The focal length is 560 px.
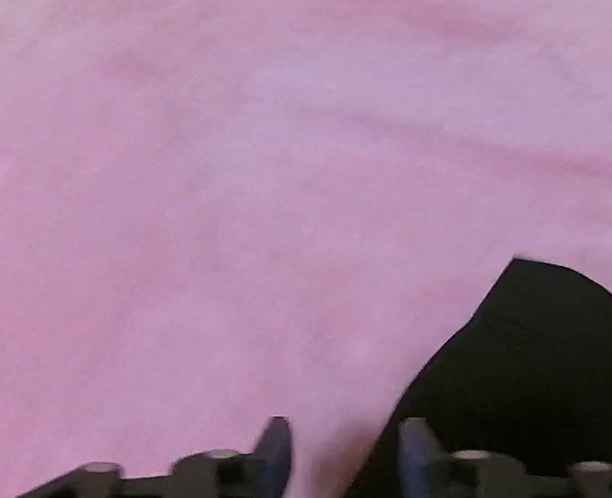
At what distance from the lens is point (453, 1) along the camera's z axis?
462 mm

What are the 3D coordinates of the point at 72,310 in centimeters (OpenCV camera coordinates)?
(-13.4, 3.2, 30.7)

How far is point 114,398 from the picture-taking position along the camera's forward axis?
0.27 m

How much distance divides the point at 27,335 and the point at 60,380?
0.04 m

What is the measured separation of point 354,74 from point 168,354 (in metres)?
0.24

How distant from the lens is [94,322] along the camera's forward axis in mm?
299

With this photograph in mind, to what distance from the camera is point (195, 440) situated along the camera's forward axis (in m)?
0.24

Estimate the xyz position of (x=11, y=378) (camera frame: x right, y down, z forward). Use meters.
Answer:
(-0.168, 0.068, 0.285)

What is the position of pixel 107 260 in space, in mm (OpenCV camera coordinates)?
(-118, 5, 326)

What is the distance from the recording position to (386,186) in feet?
1.08

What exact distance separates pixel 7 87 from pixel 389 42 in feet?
1.26

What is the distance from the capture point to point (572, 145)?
1.105 ft

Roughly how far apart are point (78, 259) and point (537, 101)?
0.32m

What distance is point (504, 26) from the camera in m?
0.43

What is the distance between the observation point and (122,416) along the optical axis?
0.26 m

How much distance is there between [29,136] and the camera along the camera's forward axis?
438 millimetres

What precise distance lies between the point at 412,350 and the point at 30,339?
0.697 ft

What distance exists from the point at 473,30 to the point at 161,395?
0.36m

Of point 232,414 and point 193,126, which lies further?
point 193,126

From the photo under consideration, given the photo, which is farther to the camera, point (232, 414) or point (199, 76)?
point (199, 76)
